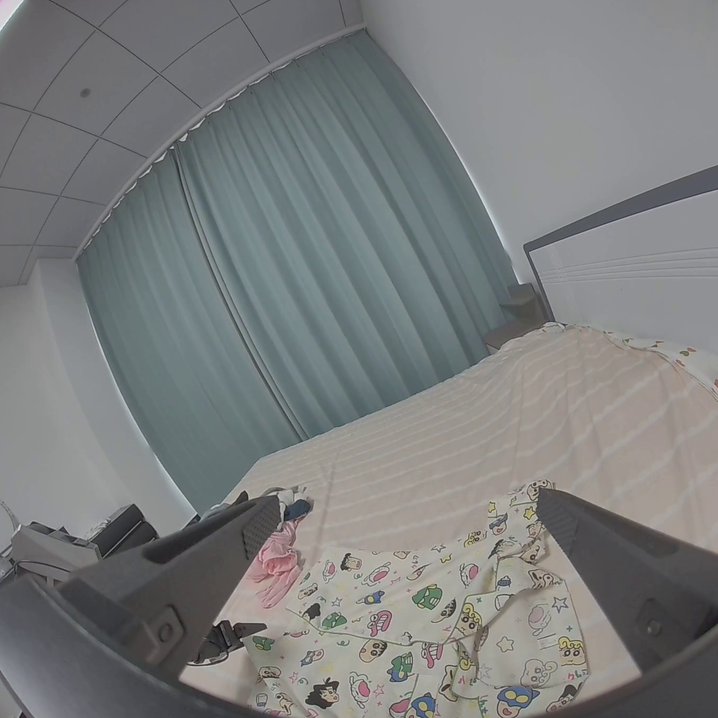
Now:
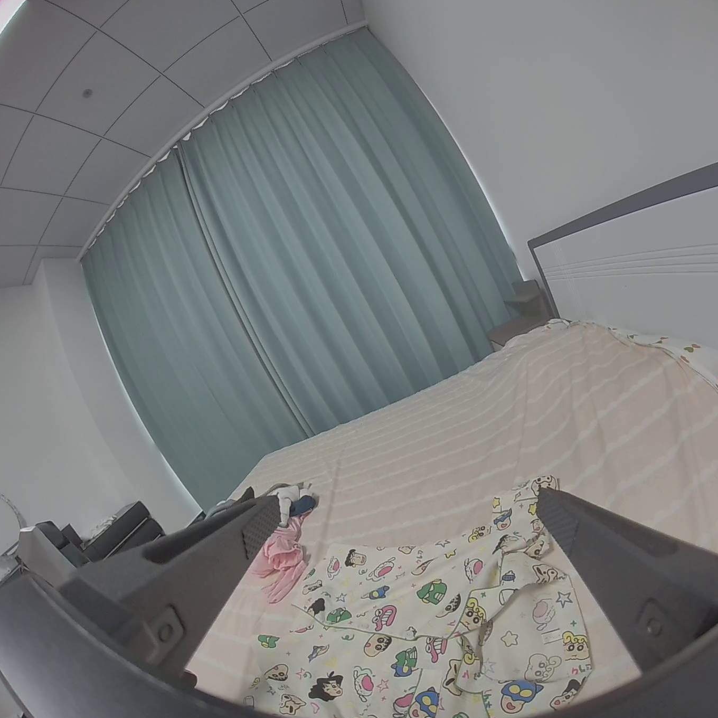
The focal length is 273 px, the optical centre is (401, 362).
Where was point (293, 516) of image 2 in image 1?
[287, 520]
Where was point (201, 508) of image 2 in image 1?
[196, 511]
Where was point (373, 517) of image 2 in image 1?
[368, 521]
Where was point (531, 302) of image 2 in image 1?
[527, 305]
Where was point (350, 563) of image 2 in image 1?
[345, 567]
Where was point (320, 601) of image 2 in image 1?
[315, 606]
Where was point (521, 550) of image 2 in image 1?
[517, 555]
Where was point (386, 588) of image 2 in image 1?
[381, 593]
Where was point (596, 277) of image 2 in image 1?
[591, 281]
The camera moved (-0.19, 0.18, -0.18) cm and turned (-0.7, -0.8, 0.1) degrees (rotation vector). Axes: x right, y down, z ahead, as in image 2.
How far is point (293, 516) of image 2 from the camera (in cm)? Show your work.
In image 1: (287, 520)
Lens distortion: too large to triangulate
Estimated depth ≈ 76.5 cm
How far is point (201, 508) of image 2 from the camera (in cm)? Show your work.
In image 1: (196, 511)
Lens distortion: too large to triangulate
Estimated depth ≈ 209.4 cm
